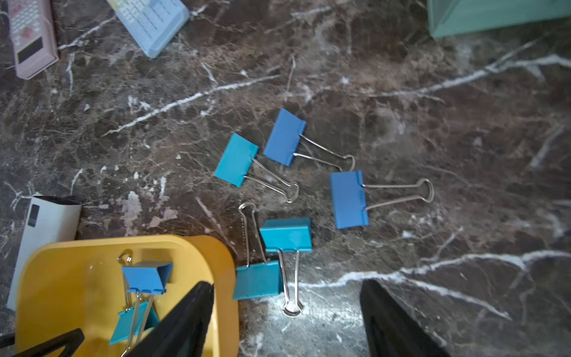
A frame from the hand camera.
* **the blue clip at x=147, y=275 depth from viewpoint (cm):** 23.3
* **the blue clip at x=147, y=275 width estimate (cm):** 3.6
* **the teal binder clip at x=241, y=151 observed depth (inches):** 9.1
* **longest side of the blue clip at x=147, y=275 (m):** 0.052
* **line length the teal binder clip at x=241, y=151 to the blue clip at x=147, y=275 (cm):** 17.3
